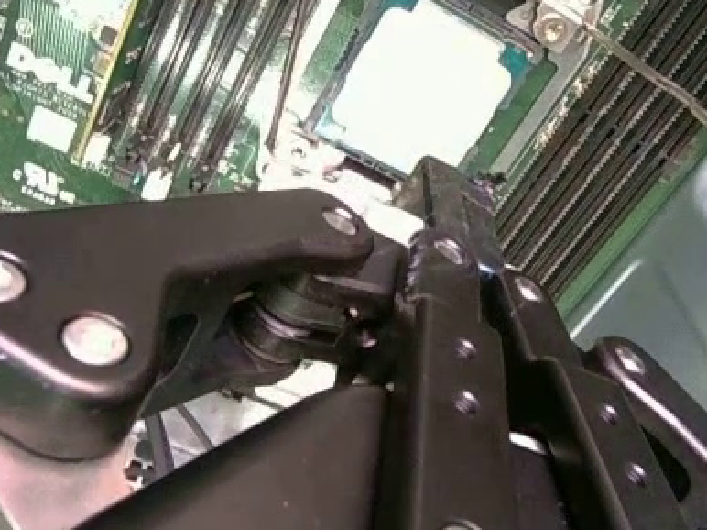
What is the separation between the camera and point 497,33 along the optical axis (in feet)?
0.67

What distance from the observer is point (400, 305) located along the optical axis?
10.5 cm

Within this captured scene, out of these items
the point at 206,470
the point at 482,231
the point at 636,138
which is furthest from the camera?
the point at 636,138

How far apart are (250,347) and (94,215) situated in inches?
1.29

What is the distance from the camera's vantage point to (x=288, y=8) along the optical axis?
8.10 inches

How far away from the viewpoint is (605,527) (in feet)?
0.25

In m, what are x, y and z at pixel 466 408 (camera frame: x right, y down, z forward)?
(0.013, 0.016, 0.083)

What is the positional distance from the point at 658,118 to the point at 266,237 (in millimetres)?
164

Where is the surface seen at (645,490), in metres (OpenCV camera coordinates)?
(0.034, 0.026, 0.082)

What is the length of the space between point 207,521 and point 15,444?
0.02 meters

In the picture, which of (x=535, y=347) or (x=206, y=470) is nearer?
(x=206, y=470)

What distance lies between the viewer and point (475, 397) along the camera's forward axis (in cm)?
8.4

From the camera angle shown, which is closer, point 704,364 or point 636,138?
point 704,364

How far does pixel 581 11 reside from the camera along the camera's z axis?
0.20 metres

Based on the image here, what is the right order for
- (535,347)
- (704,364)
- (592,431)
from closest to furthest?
(592,431) < (535,347) < (704,364)

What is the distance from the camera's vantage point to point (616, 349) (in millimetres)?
120

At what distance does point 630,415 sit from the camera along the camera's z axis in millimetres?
96

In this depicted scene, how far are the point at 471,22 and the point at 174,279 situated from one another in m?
0.15

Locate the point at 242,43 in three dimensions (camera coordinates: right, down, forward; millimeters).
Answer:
(-32, -65, 211)

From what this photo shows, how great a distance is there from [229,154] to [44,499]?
178 millimetres

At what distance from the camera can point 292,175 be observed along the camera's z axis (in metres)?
0.23

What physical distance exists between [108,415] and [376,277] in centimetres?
5.4

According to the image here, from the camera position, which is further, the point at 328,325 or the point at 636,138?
the point at 636,138
